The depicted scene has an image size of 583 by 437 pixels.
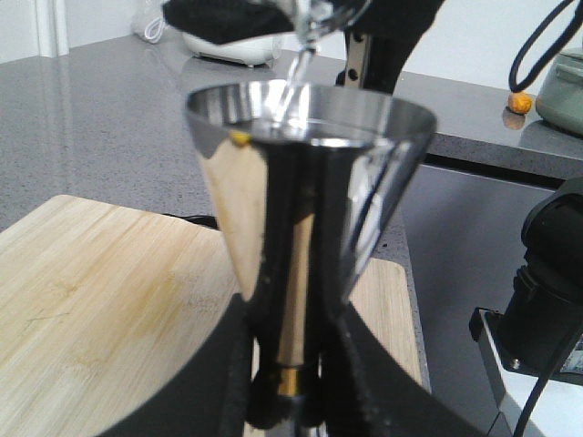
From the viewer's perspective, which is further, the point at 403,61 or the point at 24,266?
the point at 24,266

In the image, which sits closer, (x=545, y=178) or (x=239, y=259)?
(x=239, y=259)

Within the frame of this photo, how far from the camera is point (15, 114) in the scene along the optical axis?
0.548 metres

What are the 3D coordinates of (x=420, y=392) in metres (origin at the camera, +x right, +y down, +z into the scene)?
(0.020, 0.030, 0.069)

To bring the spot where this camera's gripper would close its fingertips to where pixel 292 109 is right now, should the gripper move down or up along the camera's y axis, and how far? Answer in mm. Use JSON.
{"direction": "up", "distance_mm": 56}

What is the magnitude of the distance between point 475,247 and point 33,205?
729mm

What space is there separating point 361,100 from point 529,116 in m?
1.067

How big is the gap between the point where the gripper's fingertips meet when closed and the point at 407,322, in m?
0.190

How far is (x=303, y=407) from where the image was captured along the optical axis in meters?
0.092

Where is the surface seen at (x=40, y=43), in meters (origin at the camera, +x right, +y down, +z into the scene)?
(-0.445, -0.278, 0.803)

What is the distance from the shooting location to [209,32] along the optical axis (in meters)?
0.103

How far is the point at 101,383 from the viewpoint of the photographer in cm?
21.3

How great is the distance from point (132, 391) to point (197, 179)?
27.8 centimetres

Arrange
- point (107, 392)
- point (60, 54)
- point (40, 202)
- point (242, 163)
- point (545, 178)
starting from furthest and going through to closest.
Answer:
point (60, 54) → point (545, 178) → point (40, 202) → point (107, 392) → point (242, 163)

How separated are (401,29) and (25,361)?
0.727 feet

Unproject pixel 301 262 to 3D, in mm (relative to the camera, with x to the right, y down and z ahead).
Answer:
(2, 11, 77)

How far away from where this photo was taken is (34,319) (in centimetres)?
24.2

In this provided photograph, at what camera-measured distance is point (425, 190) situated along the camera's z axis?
31.91 inches

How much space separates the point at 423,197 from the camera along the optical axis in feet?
2.677

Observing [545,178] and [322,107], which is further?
[545,178]

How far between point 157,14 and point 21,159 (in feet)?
2.457

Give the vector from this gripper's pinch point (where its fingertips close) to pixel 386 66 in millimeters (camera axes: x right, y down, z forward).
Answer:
(36, -83, 54)

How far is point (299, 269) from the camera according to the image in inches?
3.08

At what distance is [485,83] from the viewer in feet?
4.139

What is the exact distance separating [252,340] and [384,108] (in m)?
0.061

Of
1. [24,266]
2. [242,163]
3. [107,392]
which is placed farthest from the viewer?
[24,266]

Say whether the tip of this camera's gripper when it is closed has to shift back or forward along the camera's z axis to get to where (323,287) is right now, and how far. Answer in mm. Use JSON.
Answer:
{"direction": "back", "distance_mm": 34}
